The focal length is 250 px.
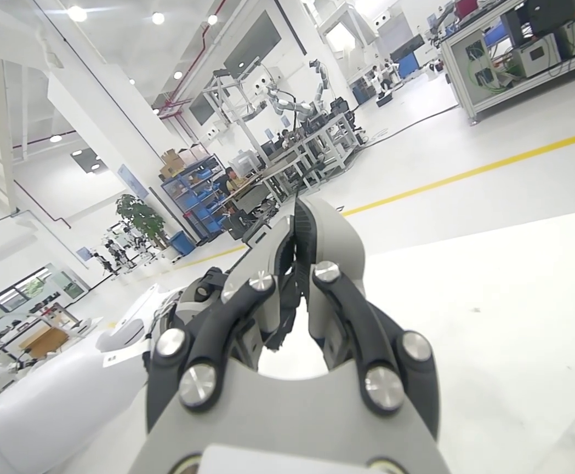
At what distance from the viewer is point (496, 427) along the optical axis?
262 millimetres

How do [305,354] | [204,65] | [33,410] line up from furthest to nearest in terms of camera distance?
[204,65], [305,354], [33,410]

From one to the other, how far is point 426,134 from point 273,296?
3.758m

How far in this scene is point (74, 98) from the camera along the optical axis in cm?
401.2

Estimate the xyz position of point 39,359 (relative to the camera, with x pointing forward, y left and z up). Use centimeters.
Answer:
(209.2, 195.5, -94.6)

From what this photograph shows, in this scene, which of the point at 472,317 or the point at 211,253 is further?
the point at 211,253

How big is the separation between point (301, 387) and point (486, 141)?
286.1 centimetres

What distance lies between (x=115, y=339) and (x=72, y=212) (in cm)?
785.3

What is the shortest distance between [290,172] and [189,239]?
8.176ft

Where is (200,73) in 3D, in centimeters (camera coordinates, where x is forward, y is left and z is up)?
(663.5, 249.3, 475.1)

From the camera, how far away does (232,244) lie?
4.092m

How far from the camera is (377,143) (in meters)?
4.022

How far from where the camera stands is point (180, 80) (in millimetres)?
6609

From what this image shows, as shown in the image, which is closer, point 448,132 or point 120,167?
point 448,132

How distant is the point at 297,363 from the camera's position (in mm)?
483

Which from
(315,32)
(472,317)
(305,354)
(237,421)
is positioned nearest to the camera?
(237,421)

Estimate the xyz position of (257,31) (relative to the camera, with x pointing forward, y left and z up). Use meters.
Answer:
(5.867, 0.770, 5.388)

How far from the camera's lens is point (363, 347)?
7.0 centimetres

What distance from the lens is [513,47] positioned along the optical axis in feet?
7.016

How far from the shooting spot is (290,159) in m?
4.077

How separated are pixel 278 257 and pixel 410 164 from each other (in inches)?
118.99

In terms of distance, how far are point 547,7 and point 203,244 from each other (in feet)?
18.339

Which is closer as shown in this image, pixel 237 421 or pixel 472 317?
pixel 237 421
